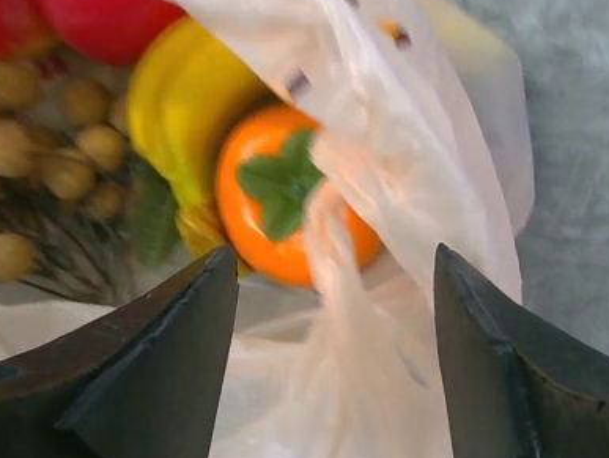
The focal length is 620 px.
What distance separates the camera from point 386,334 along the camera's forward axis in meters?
0.19

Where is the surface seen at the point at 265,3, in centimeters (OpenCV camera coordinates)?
(-1.0, -5.6, 15.1)

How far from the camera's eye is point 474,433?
0.318 feet

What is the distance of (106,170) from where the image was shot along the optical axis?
0.32 metres

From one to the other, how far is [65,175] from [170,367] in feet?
0.76

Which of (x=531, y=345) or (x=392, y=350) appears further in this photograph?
(x=392, y=350)

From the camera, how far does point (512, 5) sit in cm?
30.3

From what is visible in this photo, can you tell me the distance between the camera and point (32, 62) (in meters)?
0.33

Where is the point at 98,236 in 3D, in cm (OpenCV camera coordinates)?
(-10.7, 0.4, 33.2)

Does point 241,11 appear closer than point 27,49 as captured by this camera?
Yes

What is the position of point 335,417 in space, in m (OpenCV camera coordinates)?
(0.010, 0.056, 0.189)

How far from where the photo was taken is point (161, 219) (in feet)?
1.01

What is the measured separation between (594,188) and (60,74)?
286mm

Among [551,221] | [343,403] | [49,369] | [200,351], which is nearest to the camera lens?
[49,369]

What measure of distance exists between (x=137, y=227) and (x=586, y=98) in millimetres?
232

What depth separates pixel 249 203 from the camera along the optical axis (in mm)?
276

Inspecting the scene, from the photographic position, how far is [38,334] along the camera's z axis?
29.0 centimetres

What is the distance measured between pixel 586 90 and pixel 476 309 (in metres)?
0.23

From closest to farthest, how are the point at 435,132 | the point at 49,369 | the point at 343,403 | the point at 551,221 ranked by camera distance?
the point at 49,369
the point at 435,132
the point at 343,403
the point at 551,221

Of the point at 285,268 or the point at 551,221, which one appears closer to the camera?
the point at 285,268

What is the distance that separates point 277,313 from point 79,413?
256 mm

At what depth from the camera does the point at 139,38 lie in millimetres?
298

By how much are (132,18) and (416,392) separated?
0.701 ft
